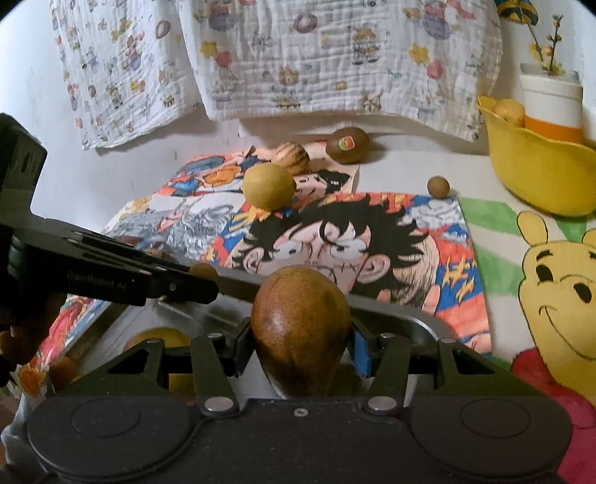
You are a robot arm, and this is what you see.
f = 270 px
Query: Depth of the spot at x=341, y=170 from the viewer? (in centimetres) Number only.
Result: 38.2
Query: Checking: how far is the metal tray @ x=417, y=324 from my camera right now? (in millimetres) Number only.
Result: 157
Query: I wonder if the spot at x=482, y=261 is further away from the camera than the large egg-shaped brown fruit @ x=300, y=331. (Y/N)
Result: Y.
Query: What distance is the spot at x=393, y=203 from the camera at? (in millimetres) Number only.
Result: 288
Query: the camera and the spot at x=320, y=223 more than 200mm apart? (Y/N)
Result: Y.
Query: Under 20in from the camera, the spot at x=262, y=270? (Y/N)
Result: Y.
